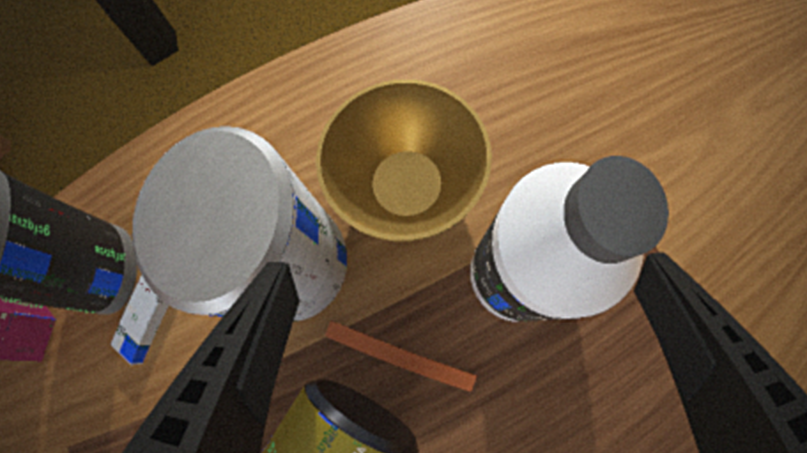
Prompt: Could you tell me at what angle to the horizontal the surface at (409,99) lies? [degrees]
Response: 71°.

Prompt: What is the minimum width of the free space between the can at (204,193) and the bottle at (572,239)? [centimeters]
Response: 7.3 centimetres.

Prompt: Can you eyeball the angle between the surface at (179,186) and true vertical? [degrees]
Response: 90°.

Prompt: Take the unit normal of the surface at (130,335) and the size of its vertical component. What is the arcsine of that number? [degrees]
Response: 89°.

